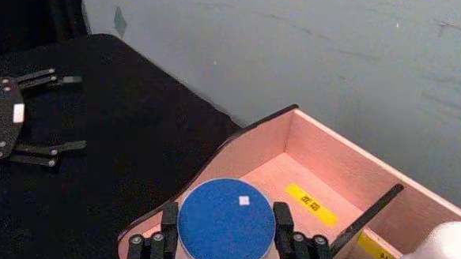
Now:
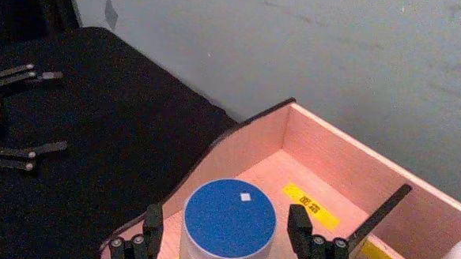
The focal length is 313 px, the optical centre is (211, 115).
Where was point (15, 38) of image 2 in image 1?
[26, 43]
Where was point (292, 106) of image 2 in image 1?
[295, 112]
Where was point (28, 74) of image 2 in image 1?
[49, 78]
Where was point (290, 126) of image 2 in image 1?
[293, 131]
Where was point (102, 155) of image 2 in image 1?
[112, 156]
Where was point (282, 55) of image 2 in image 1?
[286, 65]
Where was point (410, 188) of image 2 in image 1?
[402, 187]
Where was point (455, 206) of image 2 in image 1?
[442, 203]
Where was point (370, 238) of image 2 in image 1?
[365, 231]
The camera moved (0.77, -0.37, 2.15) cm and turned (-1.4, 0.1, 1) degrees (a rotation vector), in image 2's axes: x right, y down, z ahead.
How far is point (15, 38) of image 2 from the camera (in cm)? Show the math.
In image 1: (26, 43)
Lens distortion: small
With the camera's turn undone = (26, 43) rotated by (1.4, -0.1, -1) degrees = (23, 38)
Shift in x = 23 - 15 = 8 px, too small to triangulate
Depth ≈ 78.9 cm
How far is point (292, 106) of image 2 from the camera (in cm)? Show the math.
In image 1: (295, 112)
Lens distortion: small
With the camera's turn undone = (295, 112) rotated by (1.4, -0.1, -1) degrees = (294, 103)
Shift in y = 103 - 106 = -3 px, too small to triangulate
Depth ≈ 26.9 cm
